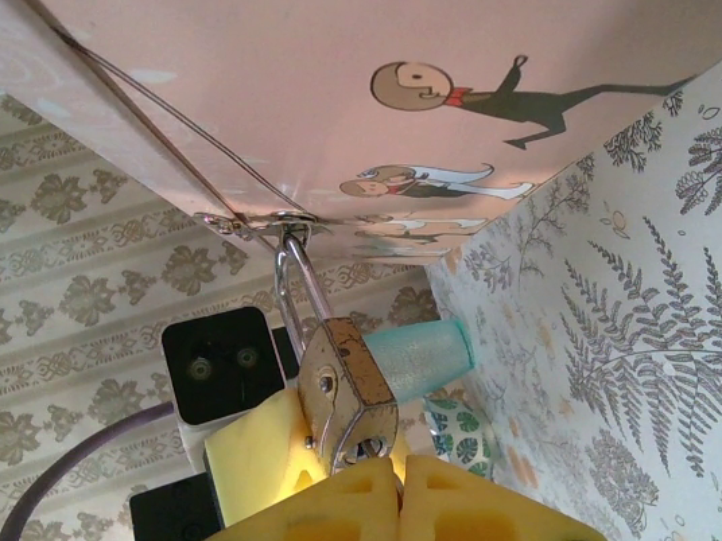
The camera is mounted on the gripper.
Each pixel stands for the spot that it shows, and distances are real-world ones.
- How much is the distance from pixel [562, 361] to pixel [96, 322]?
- Approximately 620 mm
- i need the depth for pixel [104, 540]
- Approximately 678 mm
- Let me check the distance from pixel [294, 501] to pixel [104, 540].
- Approximately 751 mm
